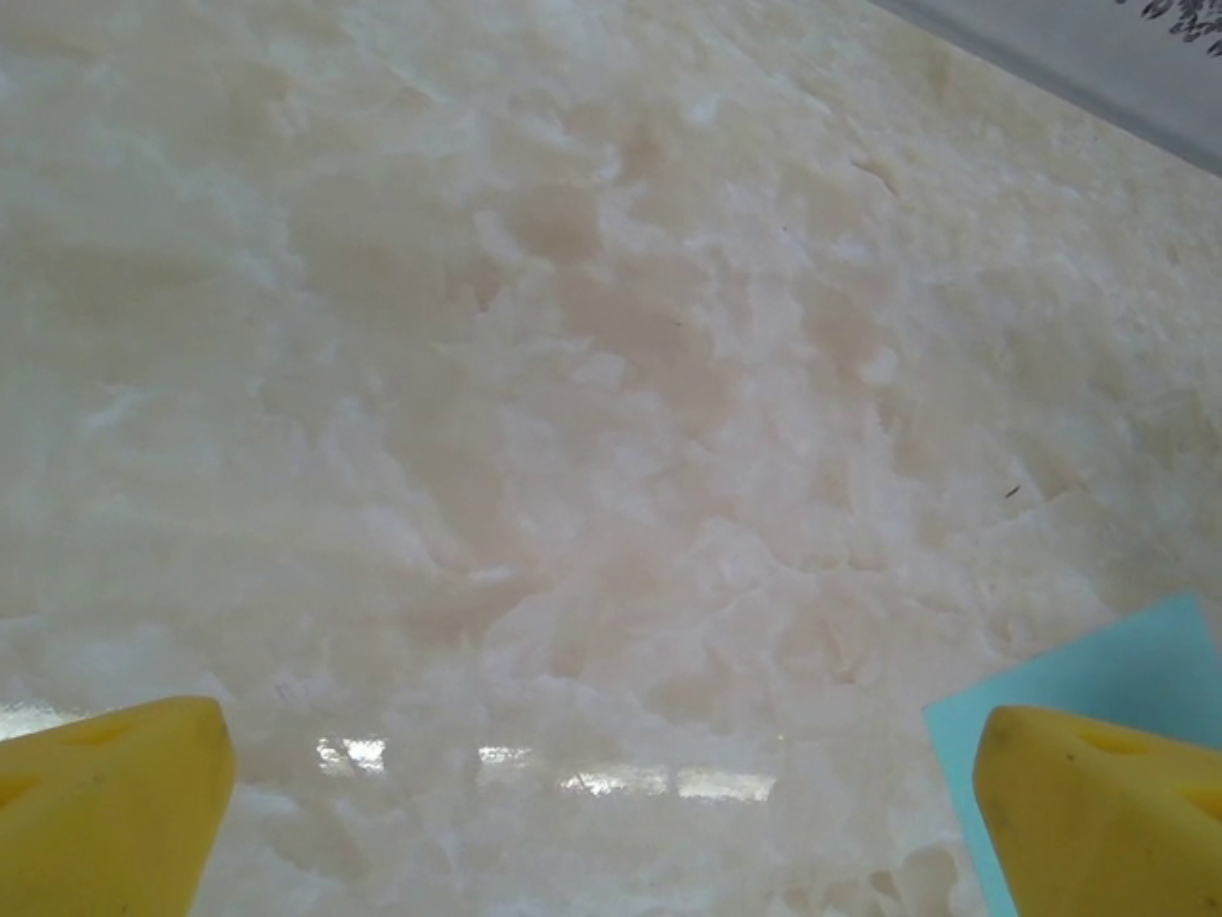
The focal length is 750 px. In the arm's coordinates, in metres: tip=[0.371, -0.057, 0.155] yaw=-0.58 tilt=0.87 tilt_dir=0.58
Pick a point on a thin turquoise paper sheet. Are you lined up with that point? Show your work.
Thin turquoise paper sheet: at (1142, 673)
Going straight down, the gripper lands at: (391, 724)
Gap right in the image ~ 0.332 m
Gap up in the image ~ 0.023 m
Image right, in the arm's axes = (cos(yaw), sin(yaw)) = (cos(-0.58), sin(-0.58)) = (0.836, -0.548)
Image up, in the arm's axes = (-sin(yaw), cos(yaw)) = (0.548, 0.836)
Move = gap right * image right + gap up * image up = 0.332 * (0.836, -0.548) + 0.023 * (0.548, 0.836) = (0.290, -0.163) m
Target = tip + move = (0.371, -0.057) + (0.290, -0.163) = (0.661, -0.220) m
Distance to move = sqrt(0.290**2 + (-0.163)**2) = 0.333 m
Lined up (within 0.02 m)? 0.333 >= 0.02, so no
